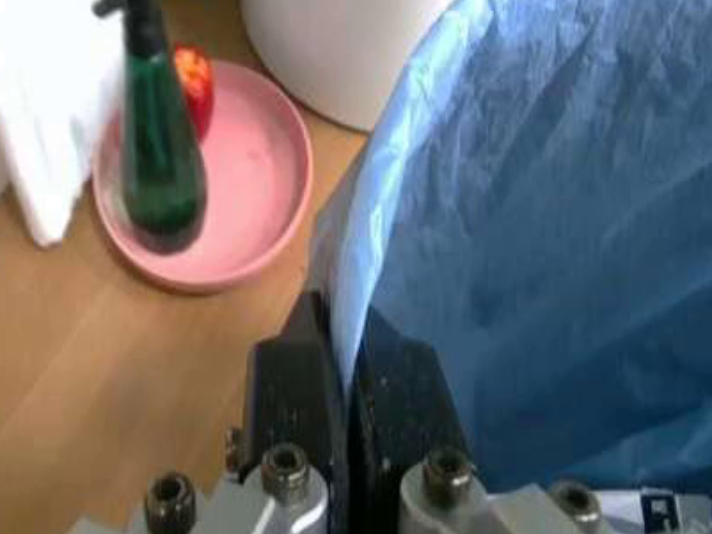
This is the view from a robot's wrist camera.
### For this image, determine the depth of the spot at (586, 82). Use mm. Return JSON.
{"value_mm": 193}

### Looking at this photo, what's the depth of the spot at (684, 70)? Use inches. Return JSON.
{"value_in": 7.7}

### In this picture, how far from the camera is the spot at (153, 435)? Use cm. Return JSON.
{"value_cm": 45.5}

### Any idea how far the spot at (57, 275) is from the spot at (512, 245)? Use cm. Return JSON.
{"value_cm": 42.9}

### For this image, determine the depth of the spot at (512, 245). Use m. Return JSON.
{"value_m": 0.228}

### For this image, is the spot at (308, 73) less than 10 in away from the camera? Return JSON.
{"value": false}

